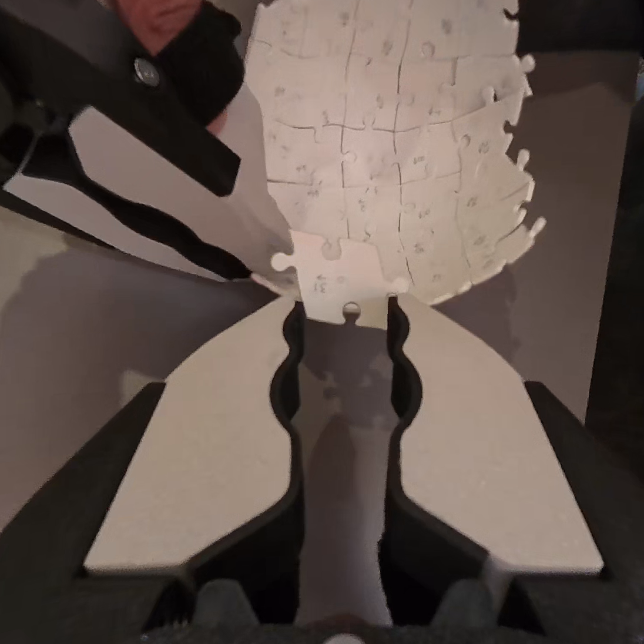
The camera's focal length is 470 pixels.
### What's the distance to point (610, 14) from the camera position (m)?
Looks like 0.256 metres.

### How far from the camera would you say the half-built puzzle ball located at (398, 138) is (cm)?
19.5 centimetres, roughly.

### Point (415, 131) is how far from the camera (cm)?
19.2 centimetres, roughly.

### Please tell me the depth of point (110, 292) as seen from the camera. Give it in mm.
Roughly 213 millimetres from the viewpoint.

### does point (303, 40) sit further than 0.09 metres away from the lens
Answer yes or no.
Yes.

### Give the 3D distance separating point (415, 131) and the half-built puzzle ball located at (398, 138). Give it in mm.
About 7 millimetres, straight-line.

